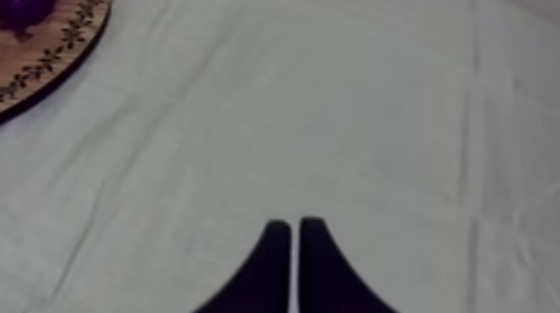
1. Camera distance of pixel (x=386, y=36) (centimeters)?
The distance from the camera to pixel (x=386, y=36) is 45.7 centimetres.
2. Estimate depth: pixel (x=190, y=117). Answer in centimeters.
The camera sees pixel (x=190, y=117) at a depth of 35.0 centimetres.
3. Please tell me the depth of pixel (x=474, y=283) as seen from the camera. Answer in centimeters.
The depth of pixel (x=474, y=283) is 30.3 centimetres.
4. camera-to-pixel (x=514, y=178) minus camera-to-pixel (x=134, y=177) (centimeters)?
The distance from the camera to pixel (x=514, y=178) exceeds that to pixel (x=134, y=177) by 6.0 centimetres.
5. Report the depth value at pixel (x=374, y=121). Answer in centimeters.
Pixel (x=374, y=121) is at a depth of 37.9 centimetres.
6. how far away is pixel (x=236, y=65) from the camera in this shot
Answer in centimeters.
The picture puts pixel (x=236, y=65) at a depth of 39.3 centimetres.
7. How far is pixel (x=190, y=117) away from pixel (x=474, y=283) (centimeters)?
Between pixel (x=190, y=117) and pixel (x=474, y=283), the distance is 22.7 centimetres.
